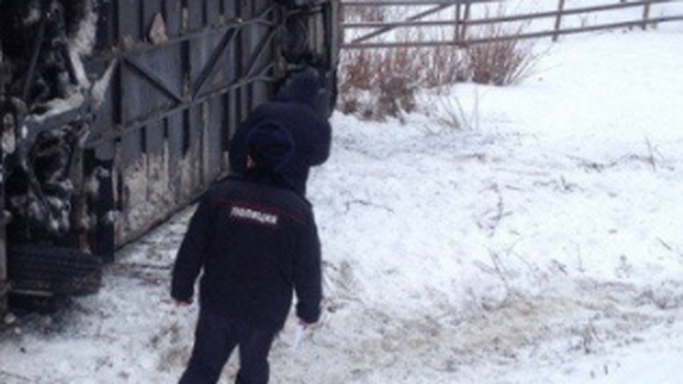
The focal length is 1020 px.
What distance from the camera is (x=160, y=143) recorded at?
698 centimetres

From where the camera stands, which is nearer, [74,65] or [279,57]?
[74,65]

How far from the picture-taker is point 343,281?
672 cm

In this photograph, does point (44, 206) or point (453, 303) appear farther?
point (453, 303)

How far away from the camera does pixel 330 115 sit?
36.7 feet

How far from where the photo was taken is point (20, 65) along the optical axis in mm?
5133

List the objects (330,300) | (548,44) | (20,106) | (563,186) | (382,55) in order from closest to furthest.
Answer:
(20,106) < (330,300) < (563,186) < (382,55) < (548,44)

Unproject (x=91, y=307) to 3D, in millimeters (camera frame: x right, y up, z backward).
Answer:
(-1458, -679, -5868)

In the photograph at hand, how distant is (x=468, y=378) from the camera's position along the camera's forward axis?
5601mm

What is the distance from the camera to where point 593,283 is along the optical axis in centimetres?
714

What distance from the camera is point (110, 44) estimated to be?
19.3 ft

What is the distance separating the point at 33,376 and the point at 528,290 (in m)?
3.40

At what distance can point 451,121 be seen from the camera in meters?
11.8

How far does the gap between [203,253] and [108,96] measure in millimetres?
2082

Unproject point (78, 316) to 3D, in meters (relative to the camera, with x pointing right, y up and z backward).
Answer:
(-1.49, -0.71, -5.71)

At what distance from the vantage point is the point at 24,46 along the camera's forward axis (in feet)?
16.9

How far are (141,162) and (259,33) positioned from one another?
2528mm

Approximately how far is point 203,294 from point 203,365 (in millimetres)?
306

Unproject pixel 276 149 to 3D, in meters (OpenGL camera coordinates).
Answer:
(-0.27, 0.17, -4.21)

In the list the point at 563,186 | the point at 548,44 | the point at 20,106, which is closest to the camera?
the point at 20,106

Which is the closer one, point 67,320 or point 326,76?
point 67,320

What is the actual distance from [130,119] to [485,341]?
8.34 feet

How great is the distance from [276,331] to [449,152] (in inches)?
248
